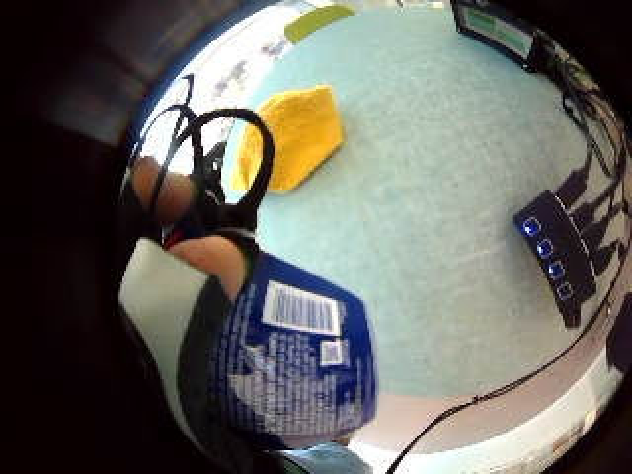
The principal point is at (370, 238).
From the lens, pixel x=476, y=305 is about 112 millimeters away.
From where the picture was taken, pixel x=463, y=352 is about 120 millimeters away.
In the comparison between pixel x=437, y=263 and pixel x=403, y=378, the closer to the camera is pixel x=437, y=263.
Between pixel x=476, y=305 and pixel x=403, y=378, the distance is 135 millimeters.
